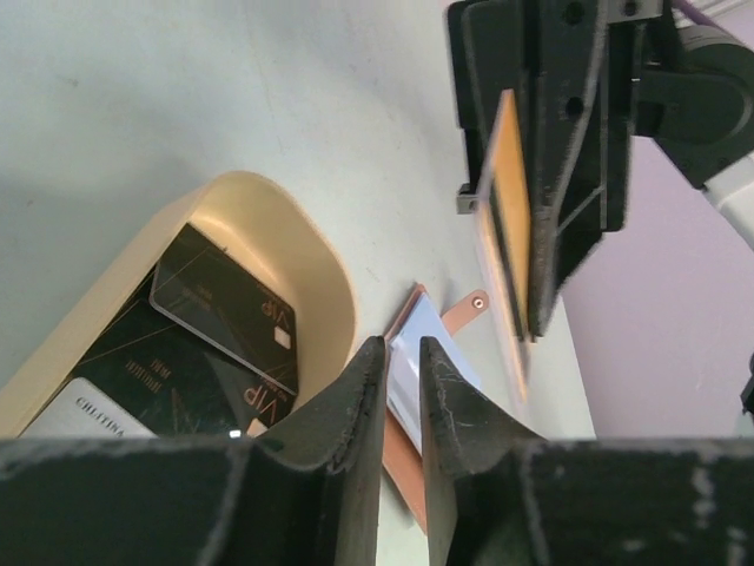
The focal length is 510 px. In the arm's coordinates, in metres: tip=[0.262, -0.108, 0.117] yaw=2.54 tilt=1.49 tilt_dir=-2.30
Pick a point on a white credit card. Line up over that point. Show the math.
White credit card: at (83, 415)
Spot straight below the gripper: (401, 345)
Error right in the image ≈ -0.043 m
Error up in the image ≈ -0.017 m
Image right, in the arm's axes = (cos(yaw), sin(yaw)) = (cos(2.54), sin(2.54)) = (-0.824, 0.566)
Image up, in the arm's axes = (-sin(yaw), cos(yaw)) = (-0.566, -0.824)
Move = error right · image right + error up · image up = -0.043 · (-0.824, 0.566) + (-0.017) · (-0.566, -0.824) = (0.045, -0.010) m
Goal = tip + move = (0.262, -0.108) + (0.045, -0.010) = (0.307, -0.118) m
Length of the move = √(0.045² + (-0.010)²) = 0.046 m
Already lined up (within 0.02 m)? 0.046 ≥ 0.02, so no
